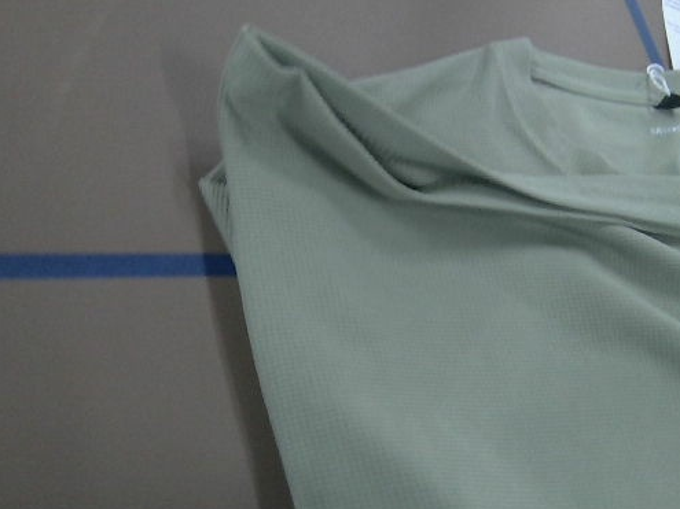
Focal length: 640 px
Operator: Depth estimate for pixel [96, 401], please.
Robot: 21.6 cm
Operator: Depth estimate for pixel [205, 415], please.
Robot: 22.3 cm
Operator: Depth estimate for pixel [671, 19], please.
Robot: 41.3 cm
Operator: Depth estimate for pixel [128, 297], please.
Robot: 23.4 cm
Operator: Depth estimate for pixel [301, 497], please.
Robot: 21.7 cm
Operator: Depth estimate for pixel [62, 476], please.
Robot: 20.3 cm
